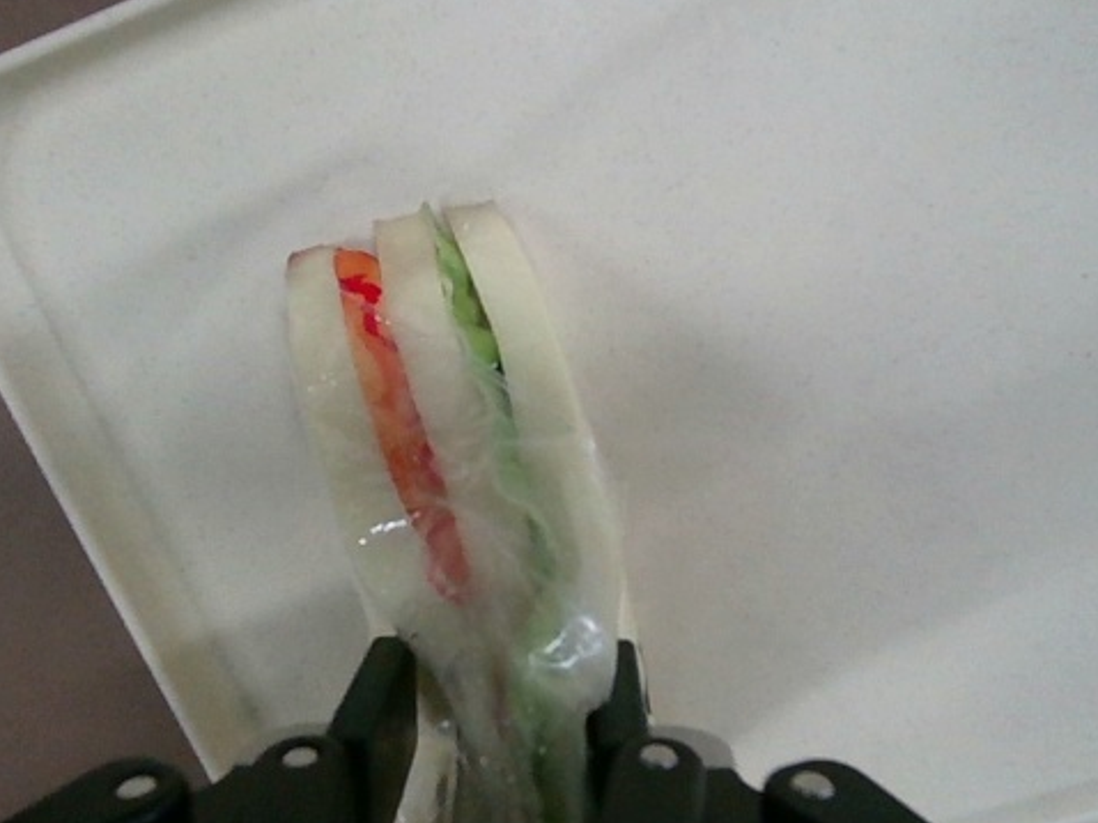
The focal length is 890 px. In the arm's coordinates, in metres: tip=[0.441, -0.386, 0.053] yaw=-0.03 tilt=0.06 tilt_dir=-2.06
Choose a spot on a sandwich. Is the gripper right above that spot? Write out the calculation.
Sandwich: pixel (446, 458)
Going straight down, the gripper lands at: (505, 686)
Error right in the image ≈ -0.010 m
Error up in the image ≈ 0.043 m
Image right, in the arm's axes = (cos(yaw), sin(yaw)) = (cos(-0.03), sin(-0.03)) = (1.000, -0.030)
Image up, in the arm's axes = (-sin(yaw), cos(yaw)) = (0.030, 1.000)
Move = error right · image right + error up · image up = -0.010 · (1.000, -0.030) + 0.043 · (0.030, 1.000) = (-0.009, 0.043) m
Goal = tip + move = (0.441, -0.386) + (-0.009, 0.043) = (0.432, -0.343) m
Distance to move = √((-0.009)² + 0.043²) = 0.044 m
Lined up (within 0.02 m)? 0.044 ≥ 0.02, so no
